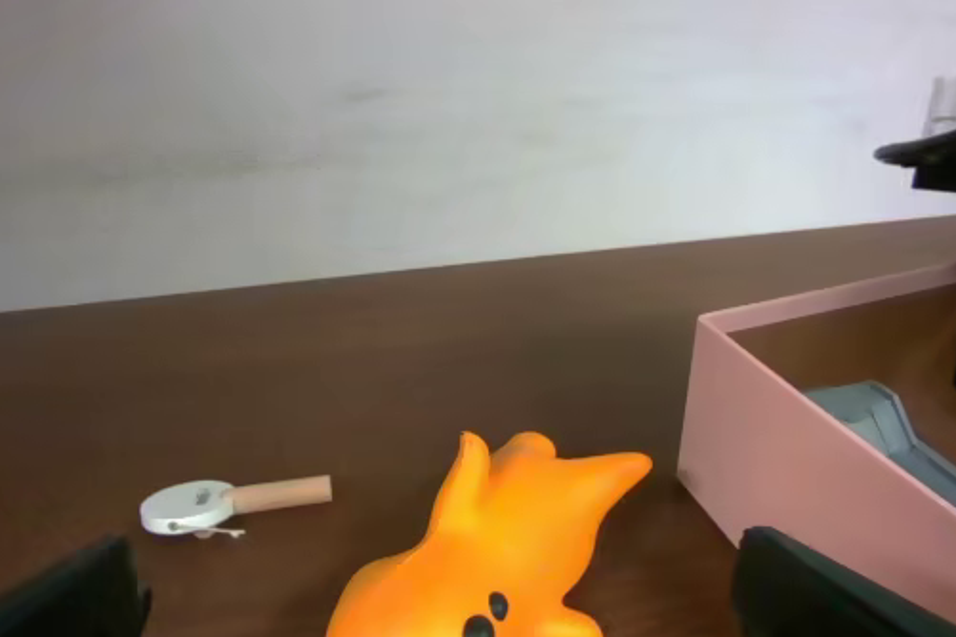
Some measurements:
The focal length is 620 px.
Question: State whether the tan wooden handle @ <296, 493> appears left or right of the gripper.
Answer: Left.

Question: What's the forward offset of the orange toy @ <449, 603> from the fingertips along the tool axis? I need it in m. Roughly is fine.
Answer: Looks like 0.08 m.

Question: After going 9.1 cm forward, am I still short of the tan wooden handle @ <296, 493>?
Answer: Yes

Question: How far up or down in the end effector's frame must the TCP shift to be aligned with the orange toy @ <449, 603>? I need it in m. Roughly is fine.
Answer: In the gripper frame, the vertical correction needed to align with the orange toy @ <449, 603> is 0.10 m down.

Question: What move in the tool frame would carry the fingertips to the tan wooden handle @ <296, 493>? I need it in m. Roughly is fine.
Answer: Move 0.08 m left, 0.15 m down and 0.20 m forward.

